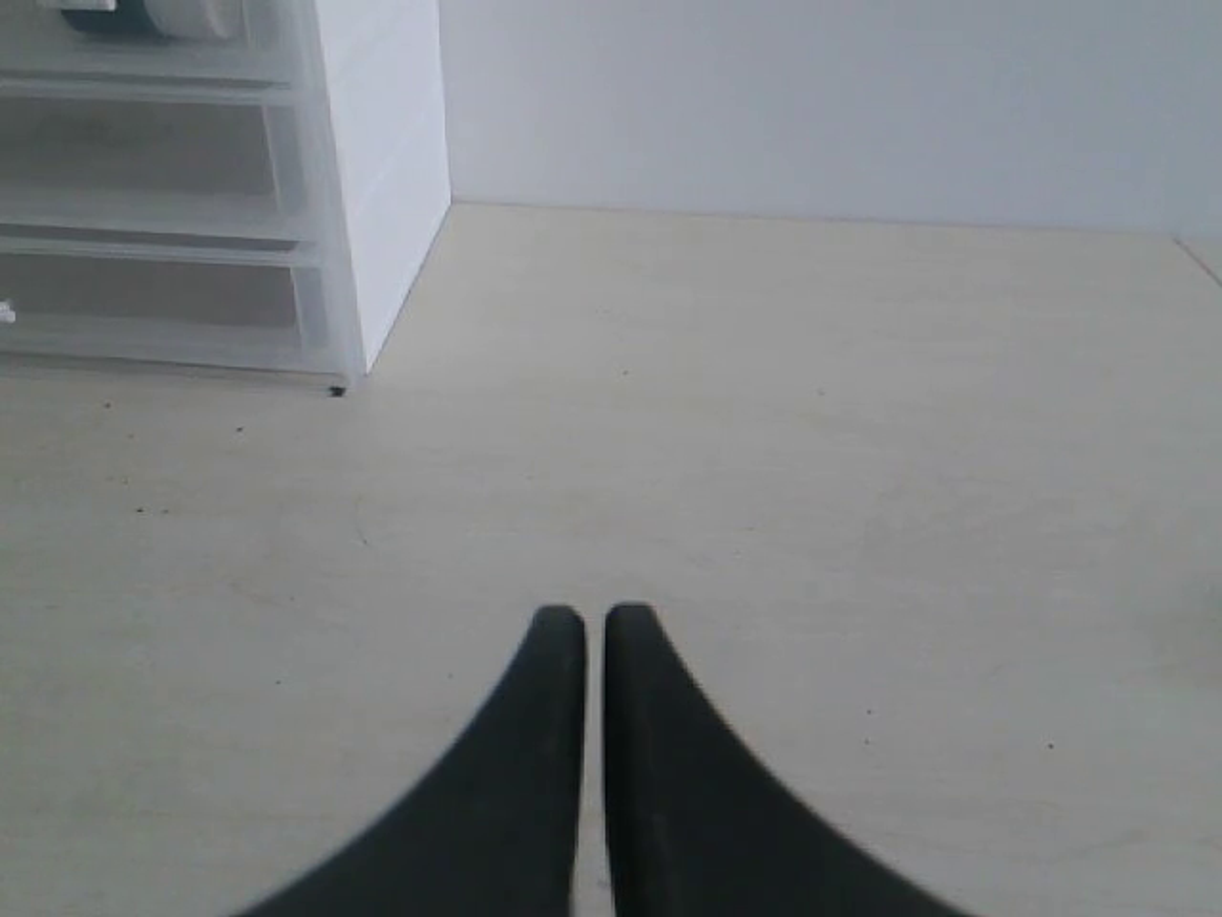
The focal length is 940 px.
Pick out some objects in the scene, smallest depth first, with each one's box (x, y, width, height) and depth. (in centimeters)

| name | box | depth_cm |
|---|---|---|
| white shelf | [0, 69, 300, 38] | 39.9 |
| white shelf | [0, 227, 319, 40] | 44.4 |

